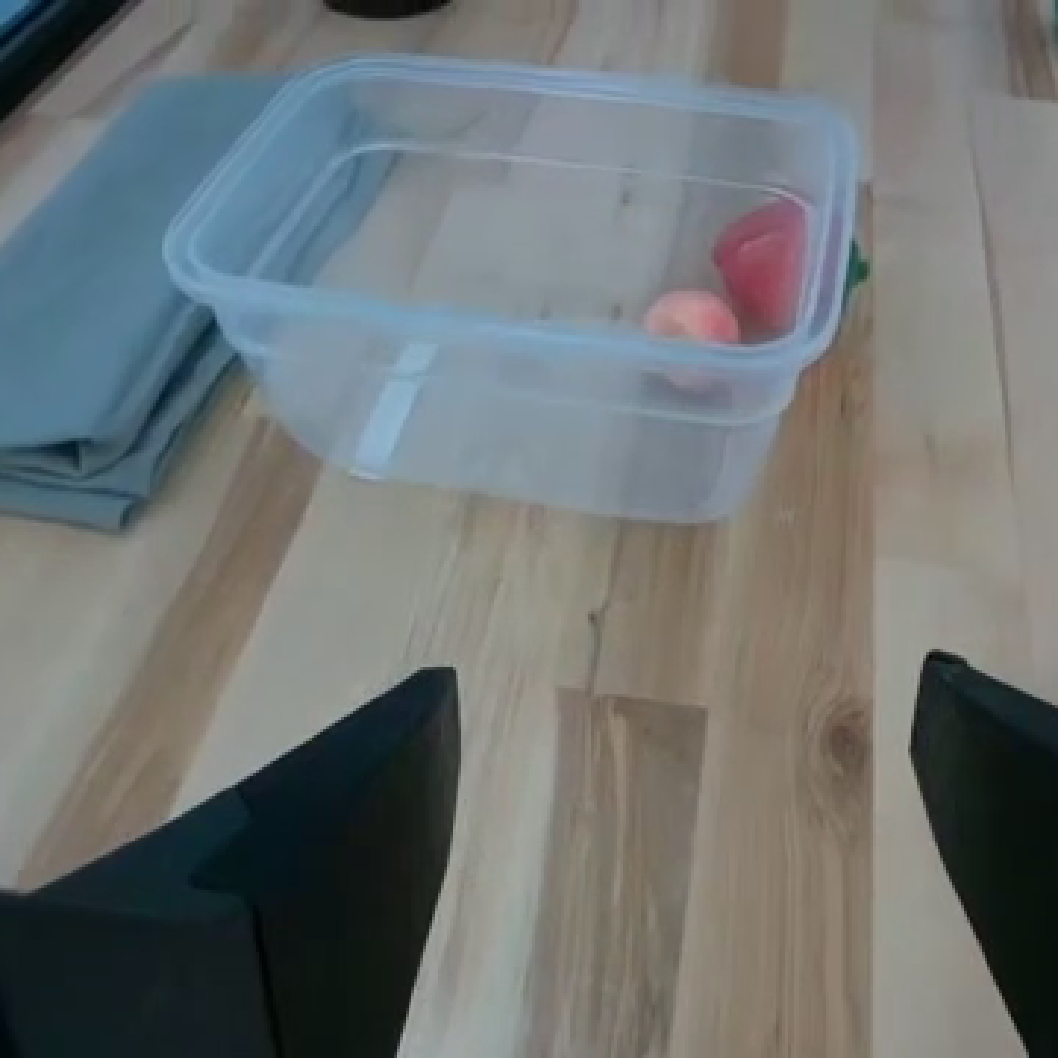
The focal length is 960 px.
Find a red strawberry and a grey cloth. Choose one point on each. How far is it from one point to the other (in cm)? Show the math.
Red strawberry: pixel (762, 245), depth: about 31.1 cm
Grey cloth: pixel (30, 412), depth: about 29.5 cm
Difference in the image plane: about 23.7 cm
Depth difference = 31.1 - 29.5 = 1.6 cm
Distance = sqrt(difference in the image plane^2 + depth difference^2) = sqrt(23.7^2 + 1.6^2) = 23.8 cm
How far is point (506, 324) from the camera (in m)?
0.225
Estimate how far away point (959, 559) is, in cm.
28.7
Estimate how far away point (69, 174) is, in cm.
40.0
